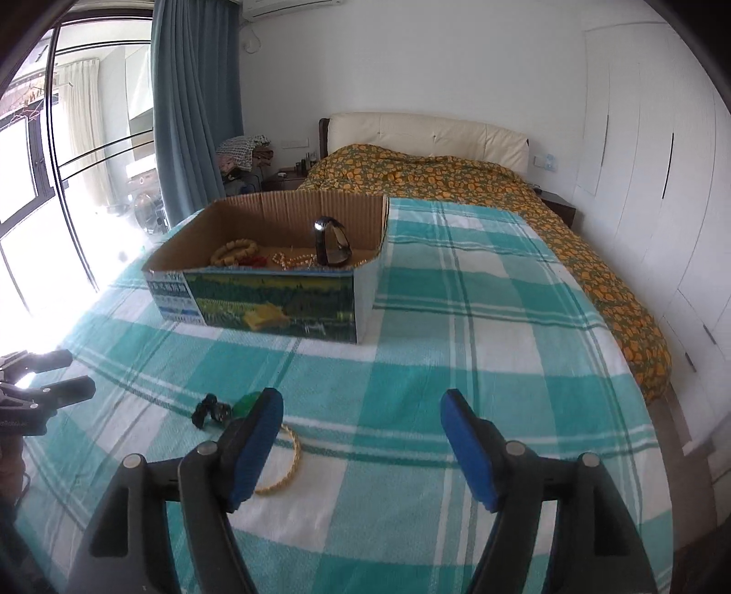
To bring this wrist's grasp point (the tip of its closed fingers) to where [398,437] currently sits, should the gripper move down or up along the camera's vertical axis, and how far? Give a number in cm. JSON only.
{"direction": "down", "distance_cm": 5.7}

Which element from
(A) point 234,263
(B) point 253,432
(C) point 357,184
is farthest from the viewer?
(C) point 357,184

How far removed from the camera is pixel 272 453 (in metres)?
0.19

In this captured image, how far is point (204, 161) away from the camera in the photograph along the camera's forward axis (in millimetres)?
1460

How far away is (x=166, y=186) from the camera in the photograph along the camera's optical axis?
131.5 cm

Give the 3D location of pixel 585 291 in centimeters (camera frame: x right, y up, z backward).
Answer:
(85.4, 9.4, -80.7)

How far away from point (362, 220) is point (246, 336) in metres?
0.23

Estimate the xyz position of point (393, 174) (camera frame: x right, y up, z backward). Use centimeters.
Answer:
(22.7, 98.0, -175.8)

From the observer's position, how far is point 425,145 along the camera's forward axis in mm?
1840

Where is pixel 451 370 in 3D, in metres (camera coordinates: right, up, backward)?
(0.085, -0.051, -0.250)

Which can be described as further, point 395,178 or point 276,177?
point 276,177

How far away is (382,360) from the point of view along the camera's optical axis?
0.862 ft

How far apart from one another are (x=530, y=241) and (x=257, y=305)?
0.50 metres

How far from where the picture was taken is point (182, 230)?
342 millimetres

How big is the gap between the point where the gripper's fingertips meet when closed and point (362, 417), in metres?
0.10

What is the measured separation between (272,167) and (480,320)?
102.77 inches

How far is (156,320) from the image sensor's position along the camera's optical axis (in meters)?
0.31

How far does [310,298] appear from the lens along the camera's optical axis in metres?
0.25

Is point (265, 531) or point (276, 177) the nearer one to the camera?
point (265, 531)

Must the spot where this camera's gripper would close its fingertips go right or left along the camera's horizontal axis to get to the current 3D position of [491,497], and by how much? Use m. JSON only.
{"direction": "right", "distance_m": 0.035}

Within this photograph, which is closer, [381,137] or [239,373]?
[239,373]

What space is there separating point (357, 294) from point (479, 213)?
0.49 meters

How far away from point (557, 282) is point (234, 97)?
2.82 meters

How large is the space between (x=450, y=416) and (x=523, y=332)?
23.7 centimetres

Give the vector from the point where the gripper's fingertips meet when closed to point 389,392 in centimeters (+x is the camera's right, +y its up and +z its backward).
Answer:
(2.4, -2.9, -10.6)

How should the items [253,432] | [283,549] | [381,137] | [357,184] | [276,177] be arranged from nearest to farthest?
[253,432]
[283,549]
[357,184]
[381,137]
[276,177]

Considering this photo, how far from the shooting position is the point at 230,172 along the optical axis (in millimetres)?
1826
